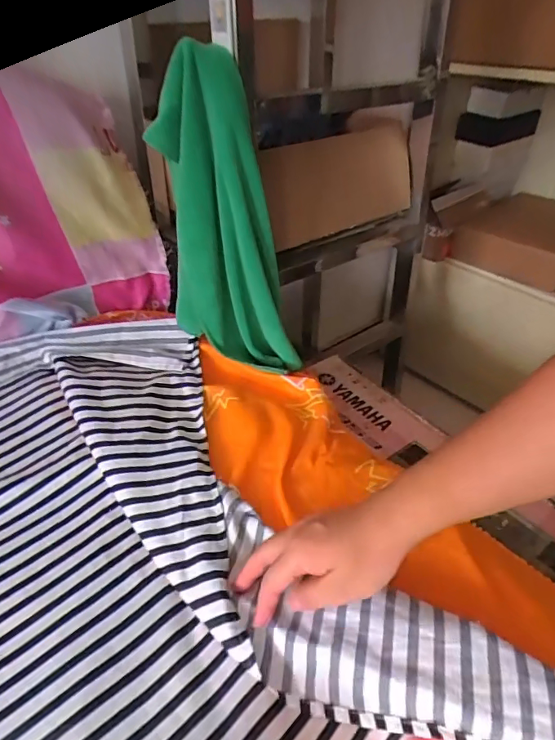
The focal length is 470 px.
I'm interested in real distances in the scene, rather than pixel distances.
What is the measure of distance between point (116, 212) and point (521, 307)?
914mm

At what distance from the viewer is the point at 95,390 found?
1.952ft

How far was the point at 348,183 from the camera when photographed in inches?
32.10

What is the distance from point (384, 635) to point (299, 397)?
31.3 centimetres

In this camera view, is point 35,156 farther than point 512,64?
No

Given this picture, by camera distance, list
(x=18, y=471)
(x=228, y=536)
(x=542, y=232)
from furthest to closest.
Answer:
(x=542, y=232), (x=18, y=471), (x=228, y=536)

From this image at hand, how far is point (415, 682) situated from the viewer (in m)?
0.351

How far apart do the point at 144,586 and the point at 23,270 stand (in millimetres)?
440

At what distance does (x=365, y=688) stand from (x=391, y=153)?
0.760m

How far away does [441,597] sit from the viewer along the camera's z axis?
0.441 metres

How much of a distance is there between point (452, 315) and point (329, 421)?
2.473 feet

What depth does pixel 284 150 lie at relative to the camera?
63.7cm

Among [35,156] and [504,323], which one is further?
[504,323]

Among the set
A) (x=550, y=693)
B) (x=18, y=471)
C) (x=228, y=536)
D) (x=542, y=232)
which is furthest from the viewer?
(x=542, y=232)

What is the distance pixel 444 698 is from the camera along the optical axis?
1.122ft

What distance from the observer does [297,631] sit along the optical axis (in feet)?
1.288

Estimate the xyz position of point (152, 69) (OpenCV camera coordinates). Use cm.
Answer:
(-18.8, -45.1, 71.0)

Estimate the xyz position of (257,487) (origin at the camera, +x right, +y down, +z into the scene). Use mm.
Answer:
(-21, 126, 507)

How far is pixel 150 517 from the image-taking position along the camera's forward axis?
47.5cm

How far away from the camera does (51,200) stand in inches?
24.04

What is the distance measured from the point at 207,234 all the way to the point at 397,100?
1.095ft

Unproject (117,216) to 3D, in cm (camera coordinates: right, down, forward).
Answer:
(-22.8, -21.8, 67.1)

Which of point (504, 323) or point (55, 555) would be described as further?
point (504, 323)
